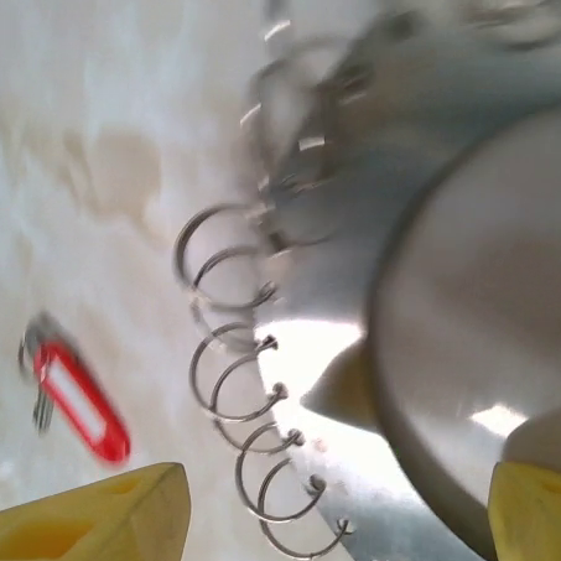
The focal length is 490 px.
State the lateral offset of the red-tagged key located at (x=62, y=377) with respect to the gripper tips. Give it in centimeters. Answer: left by 10 centimeters
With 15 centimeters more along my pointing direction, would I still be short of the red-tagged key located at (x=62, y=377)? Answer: no
